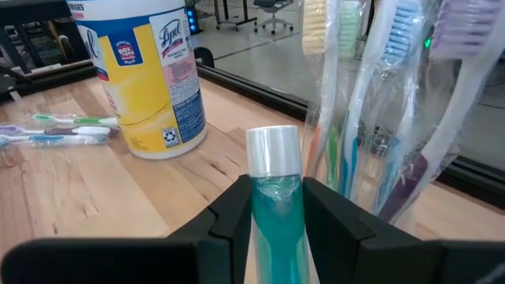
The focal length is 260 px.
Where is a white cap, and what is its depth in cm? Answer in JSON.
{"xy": [274, 156], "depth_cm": 10.1}
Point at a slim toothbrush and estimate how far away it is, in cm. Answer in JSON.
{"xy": [387, 52], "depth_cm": 11.3}
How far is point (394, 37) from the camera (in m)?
0.11
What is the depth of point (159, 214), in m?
0.25
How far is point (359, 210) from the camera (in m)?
0.07
